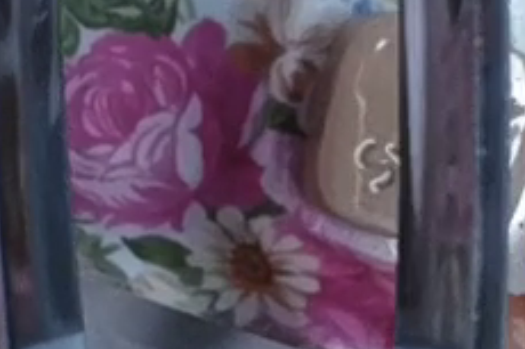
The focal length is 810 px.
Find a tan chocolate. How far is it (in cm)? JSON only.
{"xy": [352, 138], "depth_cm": 8.6}
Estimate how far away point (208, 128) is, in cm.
9.5
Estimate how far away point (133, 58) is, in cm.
9.3
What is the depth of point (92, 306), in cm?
10.0
